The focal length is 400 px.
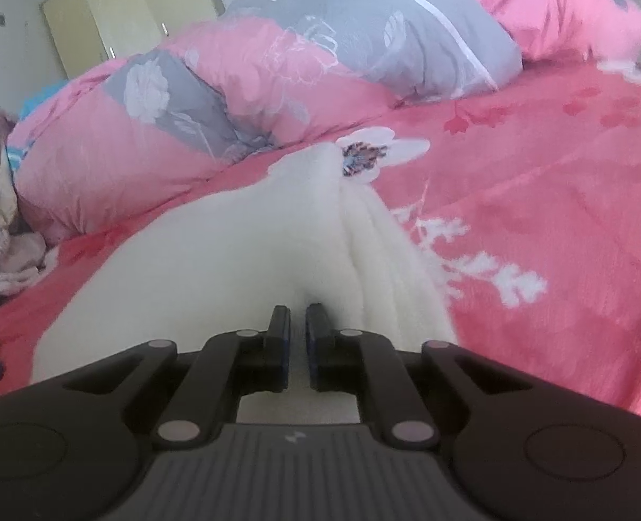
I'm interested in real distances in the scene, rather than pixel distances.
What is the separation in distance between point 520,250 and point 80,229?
69.0 centimetres

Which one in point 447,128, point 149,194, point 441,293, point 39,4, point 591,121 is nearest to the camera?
point 441,293

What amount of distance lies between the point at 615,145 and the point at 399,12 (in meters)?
0.364

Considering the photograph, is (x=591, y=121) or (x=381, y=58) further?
(x=381, y=58)

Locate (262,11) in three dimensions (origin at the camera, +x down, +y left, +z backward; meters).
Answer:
(-0.422, 0.095, -0.577)

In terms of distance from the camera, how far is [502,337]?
0.170m

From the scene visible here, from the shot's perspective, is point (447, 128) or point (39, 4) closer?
point (447, 128)

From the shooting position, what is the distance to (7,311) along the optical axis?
17.45 inches

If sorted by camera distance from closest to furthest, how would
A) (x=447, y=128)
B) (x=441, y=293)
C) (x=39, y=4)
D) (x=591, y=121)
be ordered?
(x=441, y=293) → (x=591, y=121) → (x=447, y=128) → (x=39, y=4)

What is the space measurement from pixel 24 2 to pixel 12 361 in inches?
108.16

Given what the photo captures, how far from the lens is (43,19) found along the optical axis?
185.2 cm

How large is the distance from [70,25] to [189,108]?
2.341 metres

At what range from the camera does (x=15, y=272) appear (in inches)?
21.12

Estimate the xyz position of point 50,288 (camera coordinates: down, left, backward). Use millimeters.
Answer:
(49, 386, -477)

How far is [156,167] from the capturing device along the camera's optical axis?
59.8cm

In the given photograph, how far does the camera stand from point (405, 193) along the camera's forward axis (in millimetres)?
352

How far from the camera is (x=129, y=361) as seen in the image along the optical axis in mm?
77

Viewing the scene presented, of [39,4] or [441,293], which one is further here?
[39,4]

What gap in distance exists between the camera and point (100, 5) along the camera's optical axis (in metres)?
1.864

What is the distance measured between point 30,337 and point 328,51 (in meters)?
0.543

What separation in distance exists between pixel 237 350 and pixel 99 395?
0.034 metres

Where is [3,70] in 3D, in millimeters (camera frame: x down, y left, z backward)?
(-1015, 1751, -1490)

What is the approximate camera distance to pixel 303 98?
56.9cm
